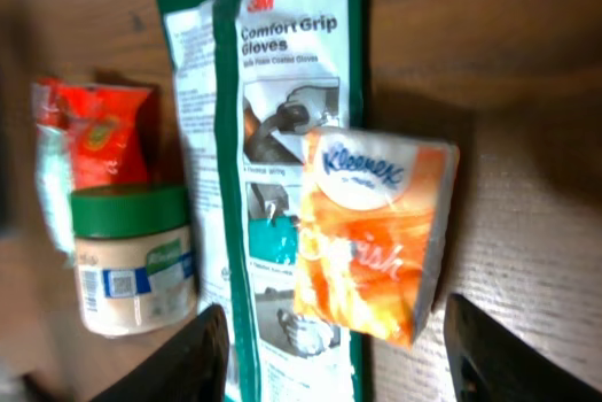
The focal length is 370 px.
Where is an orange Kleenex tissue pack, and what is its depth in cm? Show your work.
Position in the image: (377, 177)
Endpoints: (356, 330), (383, 134)
Size in the image = √((383 − 356)² + (330 − 134)²) = 198 px
Real size ≈ 7.2 cm
Distance from the camera = focal length × real size ÷ size in the image = 370 × 7.2 ÷ 198 = 13.5 cm
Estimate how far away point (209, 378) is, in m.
0.083
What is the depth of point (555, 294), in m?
0.127
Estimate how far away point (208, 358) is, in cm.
8.1
